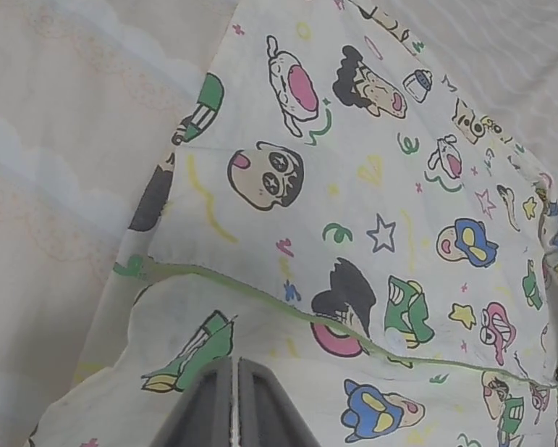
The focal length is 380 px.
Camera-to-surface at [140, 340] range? 117 mm, roughly.
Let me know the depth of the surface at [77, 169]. The camera is 135 mm from the surface at [77, 169].
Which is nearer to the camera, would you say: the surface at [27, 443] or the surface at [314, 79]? The surface at [27, 443] is closest.
